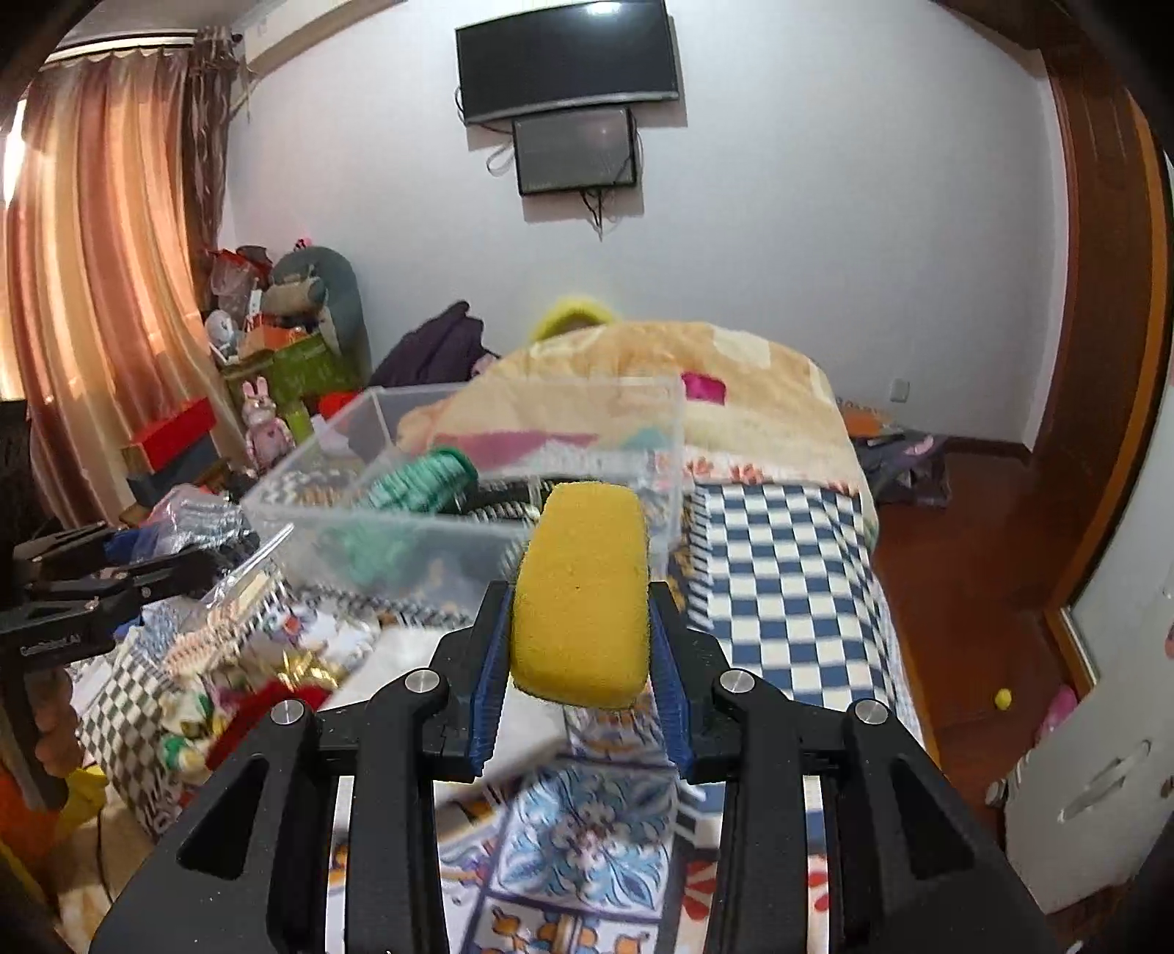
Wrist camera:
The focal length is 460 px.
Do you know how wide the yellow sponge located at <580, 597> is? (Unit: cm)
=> 3.3 cm, roughly.
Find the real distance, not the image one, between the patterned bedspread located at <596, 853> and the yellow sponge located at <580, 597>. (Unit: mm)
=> Somewhere around 119 mm.
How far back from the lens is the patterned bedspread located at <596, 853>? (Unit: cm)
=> The camera is 13.4 cm from the patterned bedspread located at <596, 853>.
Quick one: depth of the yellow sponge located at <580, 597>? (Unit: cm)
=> 10.7 cm.
